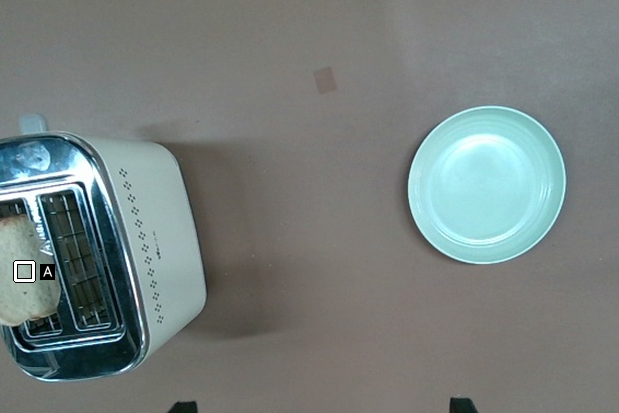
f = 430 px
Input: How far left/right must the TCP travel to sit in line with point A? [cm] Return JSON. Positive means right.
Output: {"right_cm": -31.3}
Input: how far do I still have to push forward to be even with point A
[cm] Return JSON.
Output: {"estimate_cm": 25.0}
